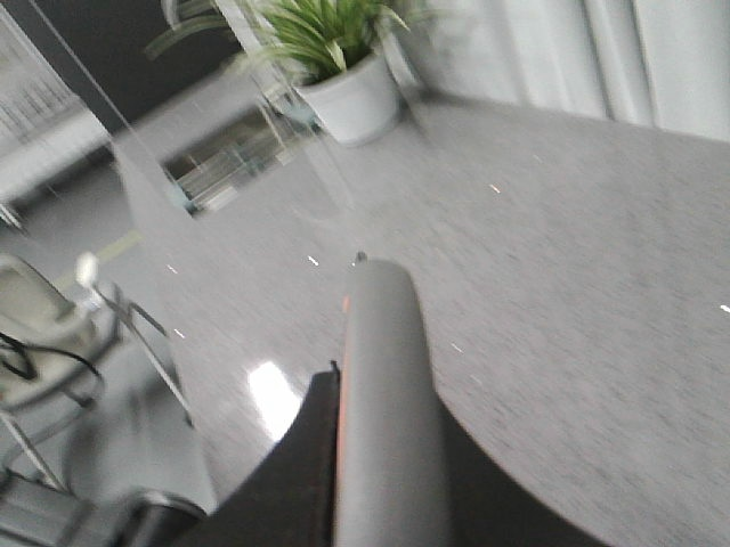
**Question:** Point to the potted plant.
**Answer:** column 343, row 67

